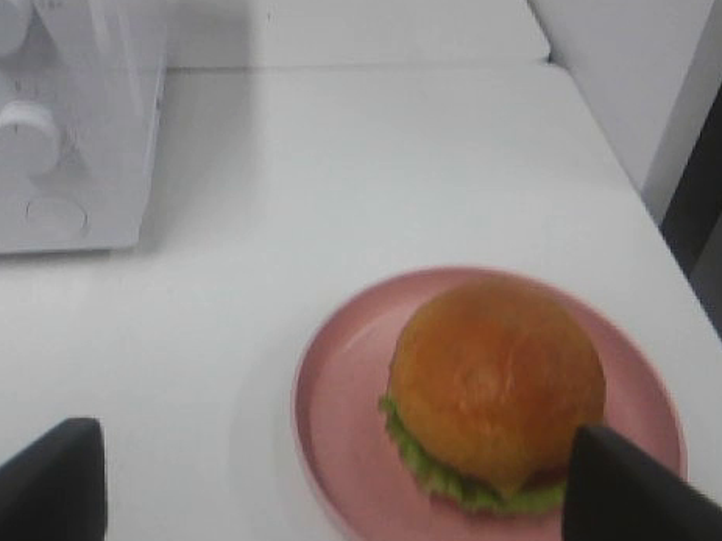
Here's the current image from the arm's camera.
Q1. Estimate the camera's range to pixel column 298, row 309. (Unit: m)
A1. Roughly 0.50 metres from the viewpoint.

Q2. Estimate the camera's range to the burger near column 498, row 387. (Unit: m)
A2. Roughly 0.33 metres from the viewpoint.

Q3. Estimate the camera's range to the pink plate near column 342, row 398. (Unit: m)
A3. Roughly 0.43 metres from the viewpoint.

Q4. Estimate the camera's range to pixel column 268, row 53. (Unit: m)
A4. Roughly 0.71 metres from the viewpoint.

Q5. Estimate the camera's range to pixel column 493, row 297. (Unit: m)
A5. Roughly 0.36 metres from the viewpoint.

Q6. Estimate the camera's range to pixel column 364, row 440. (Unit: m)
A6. Roughly 0.41 metres from the viewpoint.

